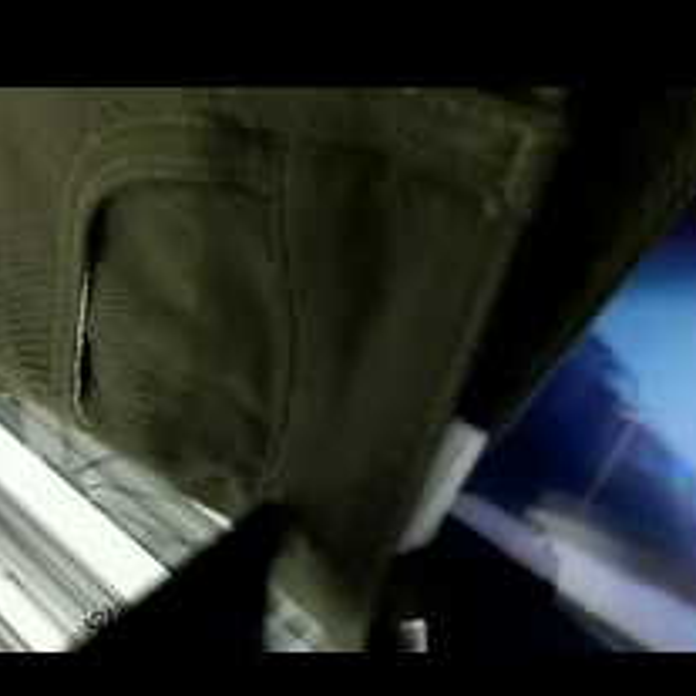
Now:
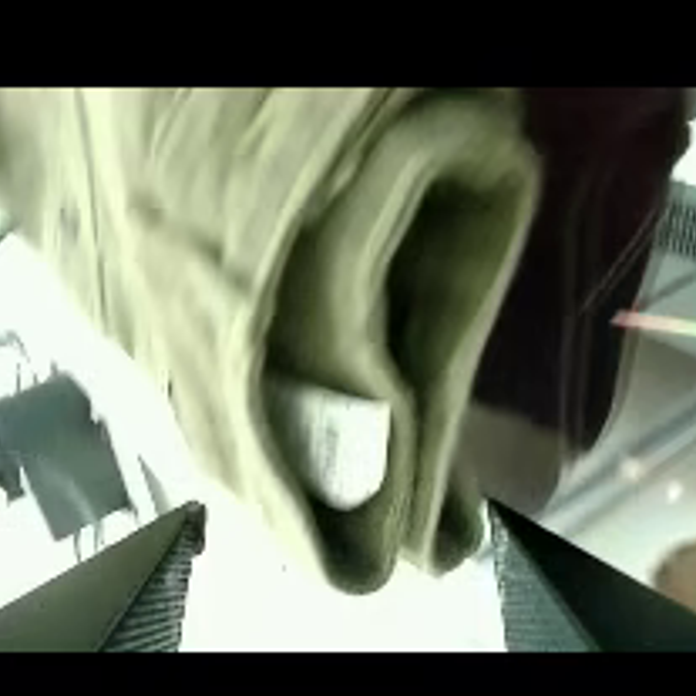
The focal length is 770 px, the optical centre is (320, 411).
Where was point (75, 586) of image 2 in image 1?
on the gripper
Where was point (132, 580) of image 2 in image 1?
on the gripper
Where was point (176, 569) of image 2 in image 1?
on the gripper
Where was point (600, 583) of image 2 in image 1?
on the gripper
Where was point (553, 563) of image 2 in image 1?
on the gripper
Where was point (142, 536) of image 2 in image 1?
on the gripper
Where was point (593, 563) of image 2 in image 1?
on the gripper
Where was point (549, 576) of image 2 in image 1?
on the gripper
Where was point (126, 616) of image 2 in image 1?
on the gripper
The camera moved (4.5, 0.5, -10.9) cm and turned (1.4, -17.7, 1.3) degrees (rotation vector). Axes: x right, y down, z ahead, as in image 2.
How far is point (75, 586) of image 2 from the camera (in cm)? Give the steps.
Match in image 1: it moves with the camera, so can't triangulate
Depth ≈ 12.1 cm
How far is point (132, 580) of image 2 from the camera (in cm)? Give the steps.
Match in image 1: it moves with the camera, so can't triangulate
Depth ≈ 12.5 cm
